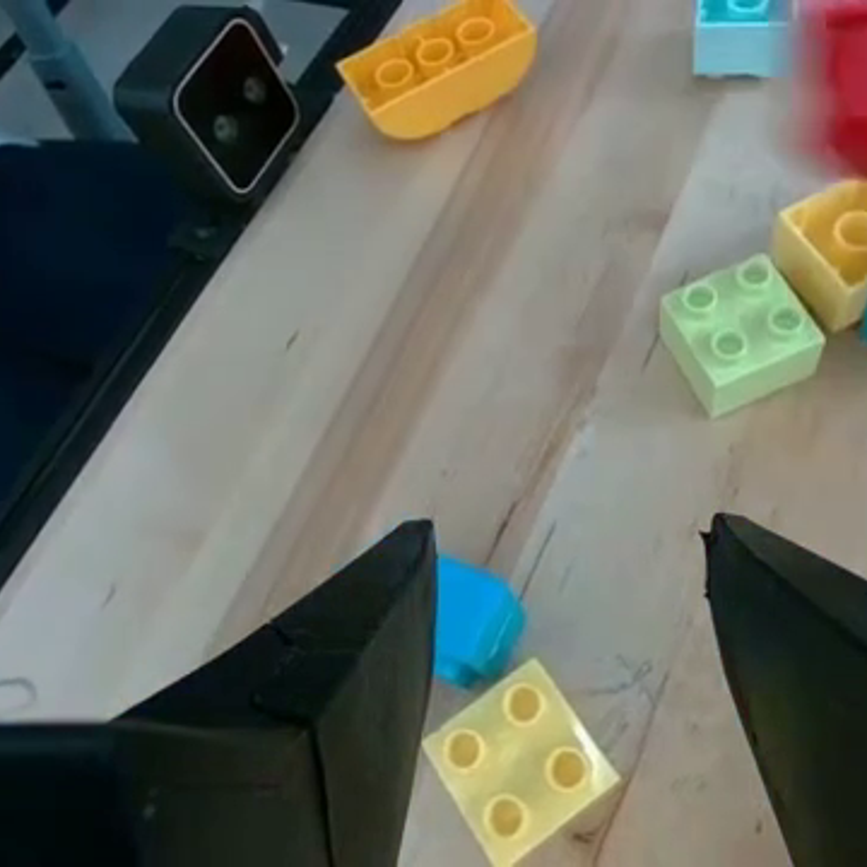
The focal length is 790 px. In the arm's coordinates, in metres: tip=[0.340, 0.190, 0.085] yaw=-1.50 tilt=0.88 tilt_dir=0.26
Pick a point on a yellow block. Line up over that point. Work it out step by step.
Yellow block: at (518, 759)
Going straight down, the gripper lands at: (645, 686)
Error right in the picture ≈ -0.026 m
Error up in the picture ≈ -0.018 m
Picture right, in the arm's axes = (cos(yaw), sin(yaw)) = (cos(-1.50), sin(-1.50)) = (0.071, -0.997)
Picture up, in the arm's axes = (-sin(yaw), cos(yaw)) = (0.997, 0.071)
Move = error right × picture right + error up × picture up = -0.026 × (0.071, -0.997) + (-0.018) × (0.997, 0.071) = (-0.020, 0.025) m
Goal = tip + move = (0.340, 0.190) + (-0.020, 0.025) = (0.320, 0.215) m
Distance to move = √((-0.020)² + 0.025²) = 0.032 m
Lined up before moving (within 0.02 m)? 0.032 ≥ 0.02, so no
